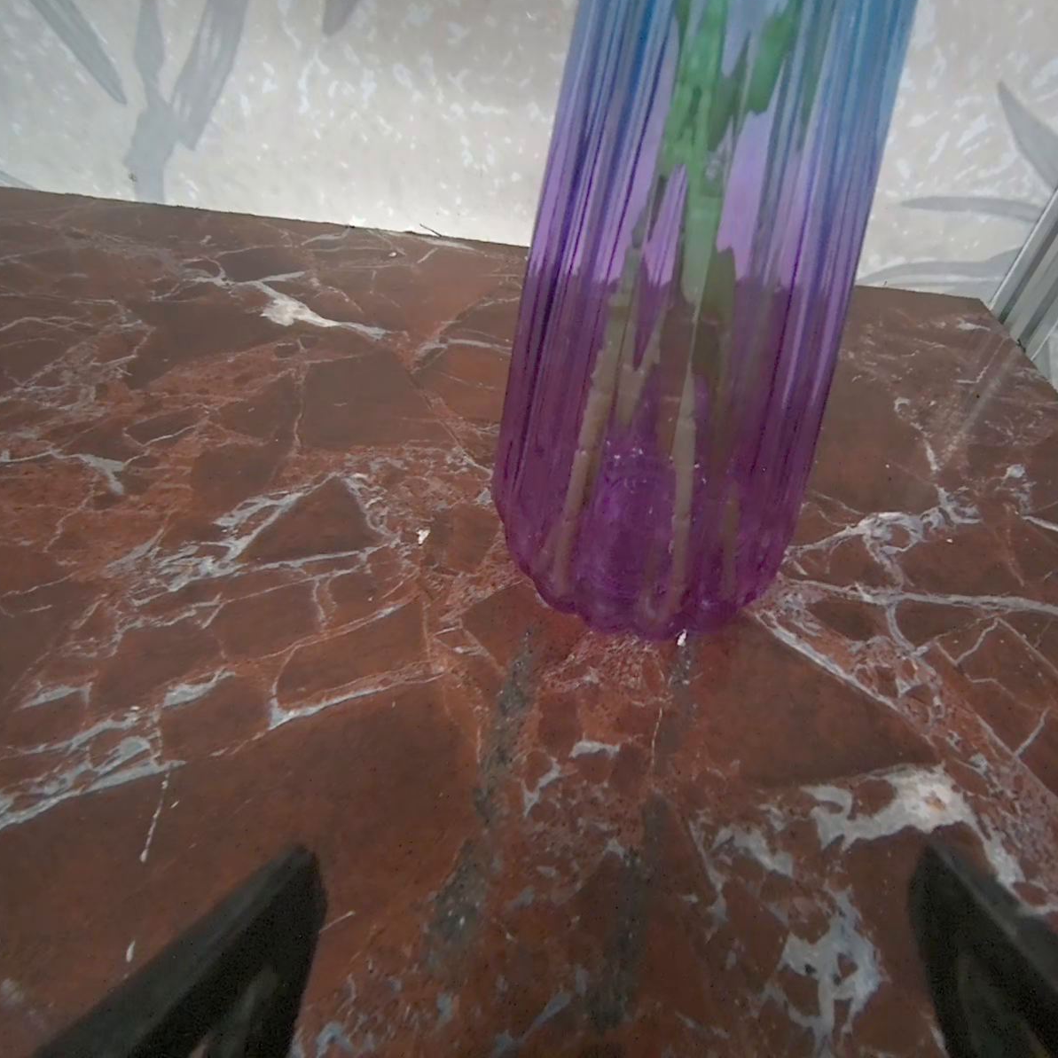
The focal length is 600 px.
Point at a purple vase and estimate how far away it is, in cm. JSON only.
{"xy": [666, 380], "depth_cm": 14.9}
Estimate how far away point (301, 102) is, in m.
0.36
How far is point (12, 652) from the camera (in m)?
0.18
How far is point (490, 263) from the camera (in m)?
0.37
